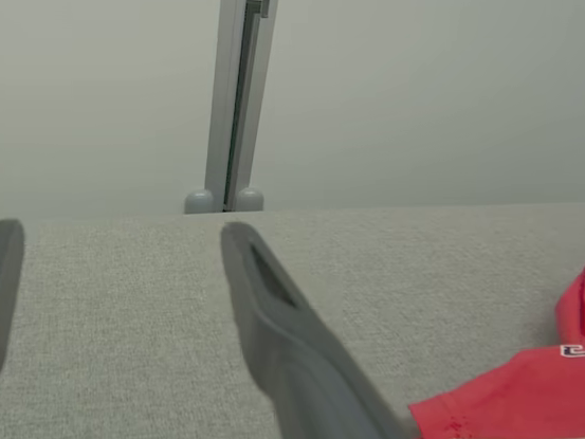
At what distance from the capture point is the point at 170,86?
0.609 m

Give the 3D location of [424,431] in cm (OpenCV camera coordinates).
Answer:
(4.9, 8.2, 22.6)

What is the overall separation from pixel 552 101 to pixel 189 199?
0.500m

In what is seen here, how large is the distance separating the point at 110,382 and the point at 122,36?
441 millimetres

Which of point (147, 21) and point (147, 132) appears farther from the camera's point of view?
point (147, 132)

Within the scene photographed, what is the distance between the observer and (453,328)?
32.3 cm

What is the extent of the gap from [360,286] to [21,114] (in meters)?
0.445

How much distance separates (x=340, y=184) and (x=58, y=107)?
397 millimetres

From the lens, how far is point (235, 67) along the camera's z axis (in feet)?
2.069

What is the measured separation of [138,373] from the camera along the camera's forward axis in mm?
248

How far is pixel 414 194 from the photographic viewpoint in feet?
2.681

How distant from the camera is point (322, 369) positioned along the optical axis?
76 millimetres

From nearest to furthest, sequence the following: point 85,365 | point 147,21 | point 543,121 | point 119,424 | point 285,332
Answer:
point 285,332 → point 119,424 → point 85,365 → point 147,21 → point 543,121

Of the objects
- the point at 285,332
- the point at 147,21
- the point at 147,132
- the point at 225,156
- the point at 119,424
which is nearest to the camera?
the point at 285,332

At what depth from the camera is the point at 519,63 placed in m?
0.756

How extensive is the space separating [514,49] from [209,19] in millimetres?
392

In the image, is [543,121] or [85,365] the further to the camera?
[543,121]

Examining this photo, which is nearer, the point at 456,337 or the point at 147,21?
the point at 456,337

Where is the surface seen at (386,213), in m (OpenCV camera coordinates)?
(0.074, -0.005, 0.470)

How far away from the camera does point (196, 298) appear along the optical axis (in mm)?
308

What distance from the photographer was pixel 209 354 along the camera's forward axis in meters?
0.269

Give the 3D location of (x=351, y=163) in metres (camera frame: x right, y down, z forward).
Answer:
(0.076, -0.076, 0.757)
